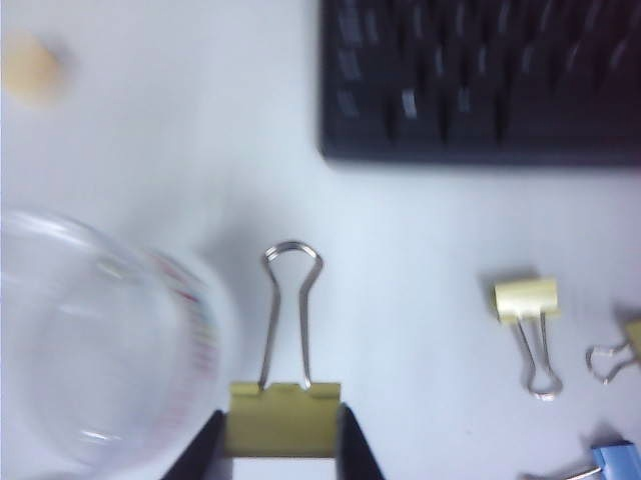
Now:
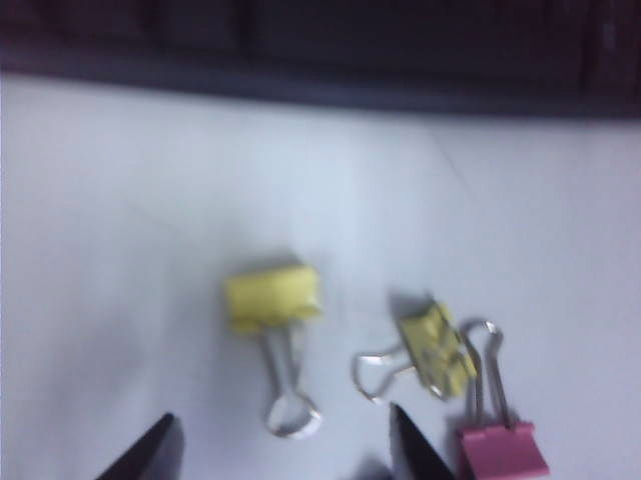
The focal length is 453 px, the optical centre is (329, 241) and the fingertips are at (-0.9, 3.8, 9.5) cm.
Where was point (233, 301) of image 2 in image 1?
[500, 298]
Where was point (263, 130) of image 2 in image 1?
[511, 187]
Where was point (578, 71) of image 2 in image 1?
out of view
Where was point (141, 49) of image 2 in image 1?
[437, 141]
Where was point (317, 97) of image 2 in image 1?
[551, 162]
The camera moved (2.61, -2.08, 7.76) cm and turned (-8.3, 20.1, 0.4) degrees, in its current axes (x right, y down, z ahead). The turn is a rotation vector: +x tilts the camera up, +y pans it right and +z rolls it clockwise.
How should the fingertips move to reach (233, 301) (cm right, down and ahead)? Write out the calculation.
In image 1: (500, 298)
Lens distortion: small
Corrected for the turn = (500, 298) rotated by (8.3, -20.1, -0.4) degrees = (333, 229)
Parallax in x = 333 - 233 = 100 px
Pixels from centre = 333 - 329 = 4 px
Depth = (focal length * move right - pixels from centre * move ahead) / parallax = (453 * 2.61 - 4 * 7.76) / 100 = (1182.33 - 31.04) / 100 = 1151.29 / 100 = 11.5 cm
Right of the camera = (x - centre x) * depth / focal length = (233 - 329) * 11.5 / 453 = -2.4 cm
Down from the camera = (y - centre y) * depth / focal length = (301 - 241) * 11.5 / 453 = 1.5 cm
From the fingertips = (right, down, depth) - fingertips = (-2.4, 1.5, 11.5) - (-0.9, 3.8, 9.5) = (-1.5, -2.3, 2.0) cm
Would closing now pinch that exact spot? no
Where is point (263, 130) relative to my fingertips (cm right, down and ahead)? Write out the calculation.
In image 1: (511, 187)
Lens distortion: small
Corrected for the turn = (511, 187) rotated by (8.3, -20.1, -0.4) degrees = (345, 124)
Parallax in x = 345 - 263 = 82 px
Pixels from centre = 345 - 329 = 16 px
Depth = (focal length * move right - pixels from centre * move ahead) / parallax = (453 * 2.61 - 16 * 7.76) / 82 = (1182.33 - 124.16) / 82 = 1058.17 / 82 = 12.9 cm
Right of the camera = (x - centre x) * depth / focal length = (263 - 329) * 12.9 / 453 = -1.9 cm
Down from the camera = (y - centre y) * depth / focal length = (130 - 241) * 12.9 / 453 = -3.2 cm
From the fingertips = (right, down, depth) - fingertips = (-1.9, -3.2, 12.9) - (-0.9, 3.8, 9.5) = (-1.0, -7.0, 3.4) cm
Would closing now pinch that exact spot? no
